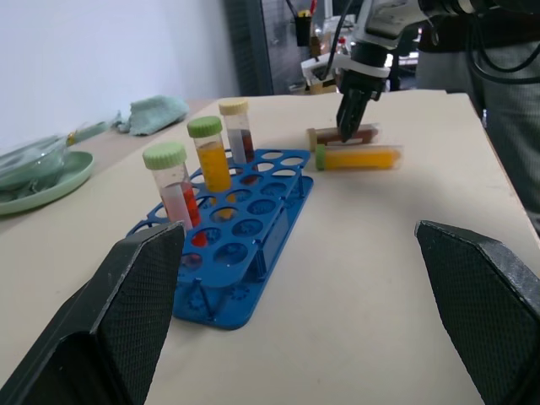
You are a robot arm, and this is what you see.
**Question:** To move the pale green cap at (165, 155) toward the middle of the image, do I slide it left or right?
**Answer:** right

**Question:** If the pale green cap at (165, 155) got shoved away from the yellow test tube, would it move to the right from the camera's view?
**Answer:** no

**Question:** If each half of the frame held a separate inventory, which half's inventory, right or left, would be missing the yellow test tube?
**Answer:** left

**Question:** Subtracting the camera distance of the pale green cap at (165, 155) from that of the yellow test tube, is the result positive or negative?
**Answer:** positive

